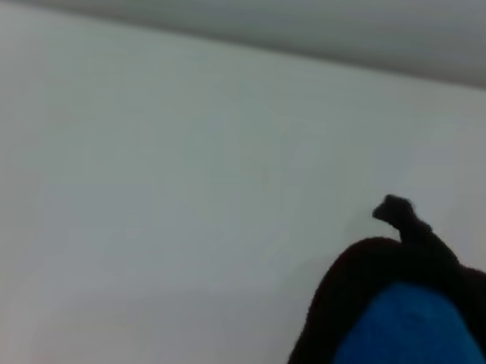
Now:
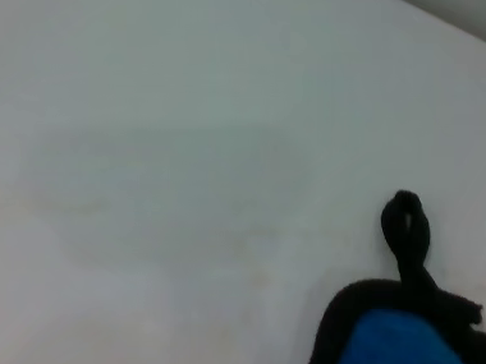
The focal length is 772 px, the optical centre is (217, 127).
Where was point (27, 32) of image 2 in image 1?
[16, 229]
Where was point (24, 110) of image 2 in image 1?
[34, 321]
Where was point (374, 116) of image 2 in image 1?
[438, 216]
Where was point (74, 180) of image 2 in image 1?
out of view
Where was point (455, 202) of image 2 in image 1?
out of view
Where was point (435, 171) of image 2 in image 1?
out of view
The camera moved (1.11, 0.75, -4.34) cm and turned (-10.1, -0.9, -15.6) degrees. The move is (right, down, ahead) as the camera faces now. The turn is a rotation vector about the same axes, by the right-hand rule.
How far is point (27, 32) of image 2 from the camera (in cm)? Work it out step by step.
Same point in image 1: (16, 229)
Lens distortion: small
Without the rotation = (16, 229) rotated by (10.1, 0.9, 15.6) degrees = (28, 38)
Disparity in y = 38 - 32 = 6 px, too small to triangulate
Estimated depth ≈ 32.8 cm
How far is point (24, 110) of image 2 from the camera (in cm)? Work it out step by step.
Same point in image 1: (34, 321)
Lens distortion: small
Without the rotation = (34, 321) rotated by (10.1, 0.9, 15.6) degrees = (25, 130)
Disparity in y = 130 - 110 = 20 px
Pixels from centre = 130 - 127 = 3 px
Depth = (focal length * move down - pixels from centre * move ahead) / disparity = (772 * 0.75 - 3 * (-4.34)) / 20 = (579 - (-13.02)) / 20 = 592.02 / 20 = 29.6 cm
